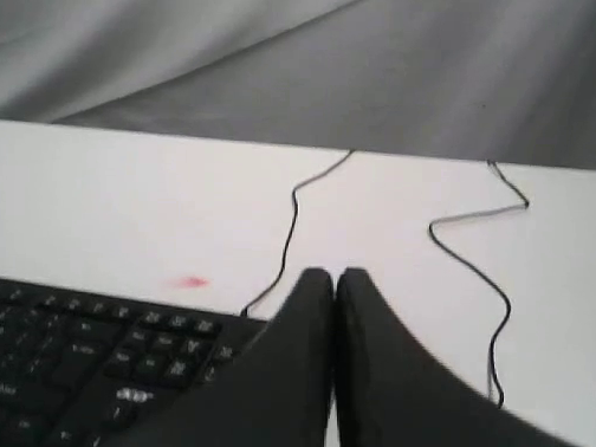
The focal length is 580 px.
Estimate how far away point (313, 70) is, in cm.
123.1
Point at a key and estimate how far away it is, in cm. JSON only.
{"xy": [82, 355], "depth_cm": 36.0}
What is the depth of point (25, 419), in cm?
31.9
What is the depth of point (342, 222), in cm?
56.3
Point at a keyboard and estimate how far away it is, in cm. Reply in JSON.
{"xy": [58, 369], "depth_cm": 34.9}
